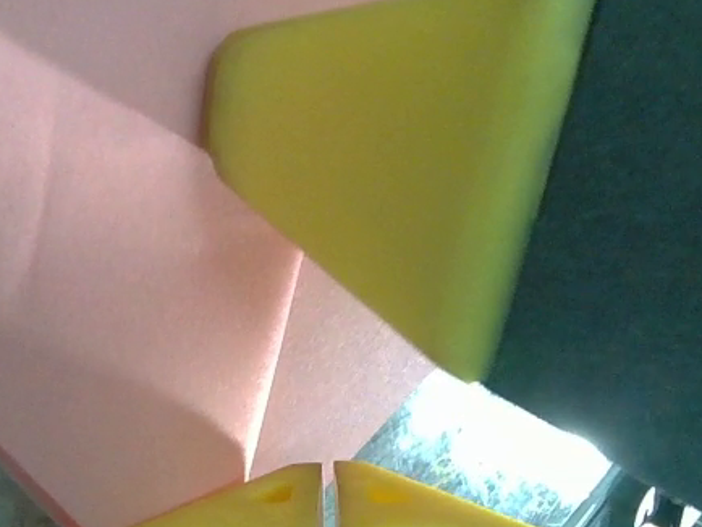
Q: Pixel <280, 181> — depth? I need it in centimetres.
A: about 6.4 centimetres
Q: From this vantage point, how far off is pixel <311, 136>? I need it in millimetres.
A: about 61 millimetres
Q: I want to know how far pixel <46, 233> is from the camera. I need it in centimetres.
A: about 6.5 centimetres
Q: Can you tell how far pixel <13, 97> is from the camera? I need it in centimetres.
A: about 5.9 centimetres
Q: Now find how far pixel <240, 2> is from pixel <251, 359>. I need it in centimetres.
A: about 4.8 centimetres
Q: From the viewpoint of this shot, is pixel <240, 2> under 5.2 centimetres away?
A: no
